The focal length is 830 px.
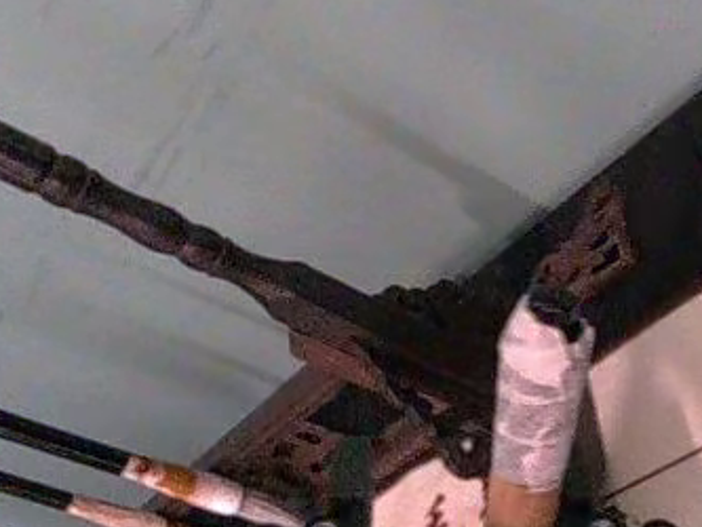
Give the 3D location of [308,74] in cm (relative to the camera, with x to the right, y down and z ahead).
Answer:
(-1.7, -7.9, 34.3)

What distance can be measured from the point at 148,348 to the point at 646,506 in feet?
1.00

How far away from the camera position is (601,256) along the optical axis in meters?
0.34

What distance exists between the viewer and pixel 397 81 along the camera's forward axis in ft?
1.13

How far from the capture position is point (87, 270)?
438 mm

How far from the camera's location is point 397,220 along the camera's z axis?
0.41 metres

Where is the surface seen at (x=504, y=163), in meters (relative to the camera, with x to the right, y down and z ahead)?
(0.071, -0.046, 0.378)

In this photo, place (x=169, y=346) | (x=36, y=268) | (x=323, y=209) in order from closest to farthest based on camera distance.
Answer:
1. (x=323, y=209)
2. (x=36, y=268)
3. (x=169, y=346)

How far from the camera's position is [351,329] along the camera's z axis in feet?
0.84

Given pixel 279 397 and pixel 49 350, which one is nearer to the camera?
pixel 279 397

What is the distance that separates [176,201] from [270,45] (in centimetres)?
10.2

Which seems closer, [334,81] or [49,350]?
[334,81]

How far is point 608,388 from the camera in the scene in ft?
1.01

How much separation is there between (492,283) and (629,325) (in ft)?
0.35

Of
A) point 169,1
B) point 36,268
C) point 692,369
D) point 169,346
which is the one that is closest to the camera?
point 692,369

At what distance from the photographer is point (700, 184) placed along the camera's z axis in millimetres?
314

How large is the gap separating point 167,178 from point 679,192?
0.23 metres

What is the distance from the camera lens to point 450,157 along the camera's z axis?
1.233 feet

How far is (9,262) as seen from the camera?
0.43m

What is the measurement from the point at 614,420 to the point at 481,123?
0.14m

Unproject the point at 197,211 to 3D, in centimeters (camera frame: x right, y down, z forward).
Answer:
(-7.3, -2.5, 40.5)

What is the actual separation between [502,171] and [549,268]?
5.2 cm

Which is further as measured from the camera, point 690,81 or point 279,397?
point 690,81
